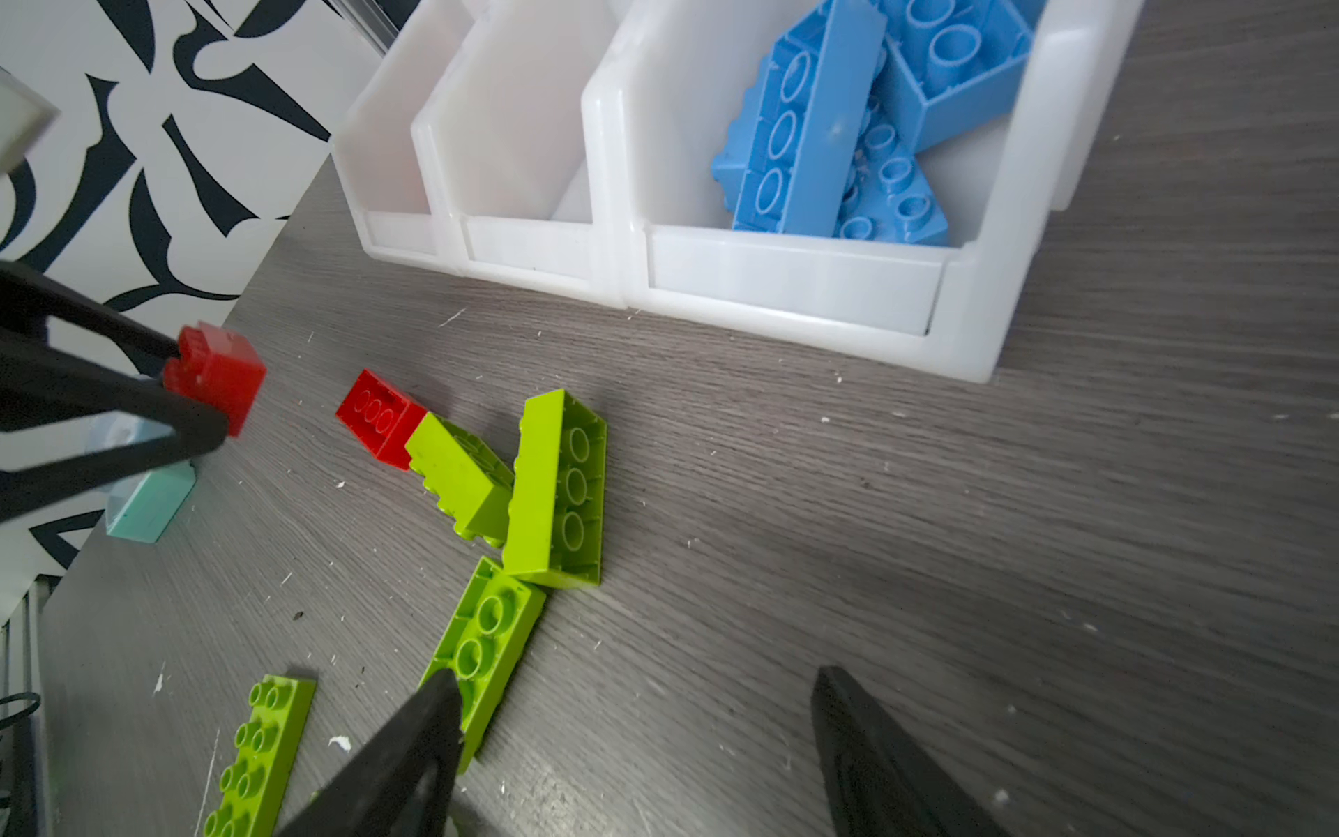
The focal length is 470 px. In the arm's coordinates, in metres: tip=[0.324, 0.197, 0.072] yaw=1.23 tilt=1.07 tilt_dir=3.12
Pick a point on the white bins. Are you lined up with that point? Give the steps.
White bins: at (790, 280)
Spot straight below the gripper: (734, 696)
Offset right in the picture: about 0.043 m
Offset up in the picture: about 0.098 m
Picture right, in the arm's axes = (cos(yaw), sin(yaw)) = (cos(1.23), sin(1.23)) = (0.334, 0.942)
Picture up, in the arm's axes = (-sin(yaw), cos(yaw)) = (-0.942, 0.334)
Move = offset right * picture right + offset up * picture up = 0.043 * (0.334, 0.942) + 0.098 * (-0.942, 0.334) = (-0.078, 0.073) m
New position = tip + move = (0.324, 0.197) + (-0.078, 0.073) = (0.246, 0.270) m
Distance to move = sqrt((-0.078)^2 + 0.073^2) = 0.107 m
Lined up (within 0.02 m)? 0.107 >= 0.02, so no
